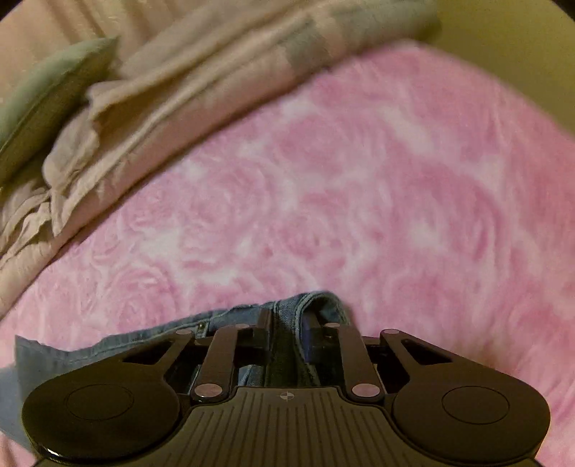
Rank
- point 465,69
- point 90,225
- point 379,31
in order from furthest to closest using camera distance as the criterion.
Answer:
point 90,225
point 379,31
point 465,69

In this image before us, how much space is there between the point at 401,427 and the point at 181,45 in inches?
16.85

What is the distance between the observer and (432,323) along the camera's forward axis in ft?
0.504

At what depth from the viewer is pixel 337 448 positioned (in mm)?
39

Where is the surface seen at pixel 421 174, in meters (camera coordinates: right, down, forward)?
(0.118, -0.065, 0.209)

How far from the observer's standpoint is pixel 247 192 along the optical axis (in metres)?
0.272

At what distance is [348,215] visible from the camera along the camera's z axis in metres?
0.217

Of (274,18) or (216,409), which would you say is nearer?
(216,409)

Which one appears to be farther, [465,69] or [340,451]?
[465,69]

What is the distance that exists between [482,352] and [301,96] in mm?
366

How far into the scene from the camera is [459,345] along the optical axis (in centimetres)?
13.9

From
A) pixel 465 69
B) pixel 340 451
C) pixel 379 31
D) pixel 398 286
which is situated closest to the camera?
pixel 340 451

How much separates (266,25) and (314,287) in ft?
1.181

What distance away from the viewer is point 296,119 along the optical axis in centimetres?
31.1

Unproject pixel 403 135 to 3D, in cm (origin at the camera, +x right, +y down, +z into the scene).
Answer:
(11.8, -11.5, 23.7)

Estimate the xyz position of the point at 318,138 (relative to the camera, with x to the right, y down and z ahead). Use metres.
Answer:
(0.034, -0.121, 0.277)

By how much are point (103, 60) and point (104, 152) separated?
0.531 feet

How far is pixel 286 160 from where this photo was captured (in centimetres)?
27.6

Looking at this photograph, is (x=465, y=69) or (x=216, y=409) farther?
(x=465, y=69)

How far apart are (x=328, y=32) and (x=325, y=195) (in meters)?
0.274

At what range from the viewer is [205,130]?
0.348 metres

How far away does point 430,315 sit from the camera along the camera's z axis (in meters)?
0.157

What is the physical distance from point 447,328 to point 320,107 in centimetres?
28.9
